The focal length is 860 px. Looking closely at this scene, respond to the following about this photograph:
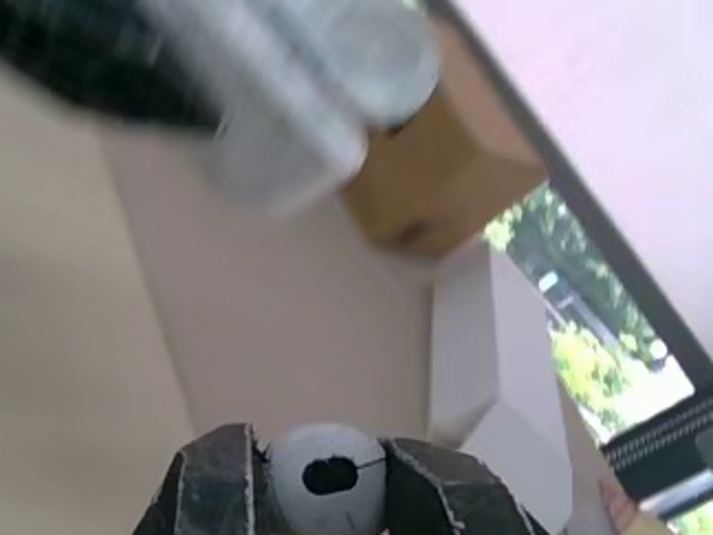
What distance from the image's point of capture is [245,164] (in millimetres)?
173

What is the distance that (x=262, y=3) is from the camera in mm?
164

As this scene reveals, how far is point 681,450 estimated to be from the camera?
0.75 m

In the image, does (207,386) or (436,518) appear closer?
(436,518)

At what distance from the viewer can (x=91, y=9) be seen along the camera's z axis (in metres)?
0.16

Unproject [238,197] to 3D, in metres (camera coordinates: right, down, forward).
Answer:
(-0.024, -0.014, 0.178)

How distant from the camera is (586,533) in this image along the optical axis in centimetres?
46.9

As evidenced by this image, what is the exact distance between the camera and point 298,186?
0.17 m

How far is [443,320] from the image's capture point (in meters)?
0.51

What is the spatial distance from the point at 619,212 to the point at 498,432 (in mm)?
474

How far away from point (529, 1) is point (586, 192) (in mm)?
200

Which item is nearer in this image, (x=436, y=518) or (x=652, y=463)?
(x=436, y=518)

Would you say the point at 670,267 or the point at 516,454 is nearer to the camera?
the point at 516,454

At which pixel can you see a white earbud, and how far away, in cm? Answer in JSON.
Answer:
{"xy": [328, 483], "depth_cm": 9.2}

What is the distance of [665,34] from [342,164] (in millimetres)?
757

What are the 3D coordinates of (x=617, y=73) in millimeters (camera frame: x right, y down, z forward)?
(242, -178, 864)

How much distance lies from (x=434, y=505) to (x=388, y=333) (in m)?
0.40

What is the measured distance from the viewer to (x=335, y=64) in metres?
0.17
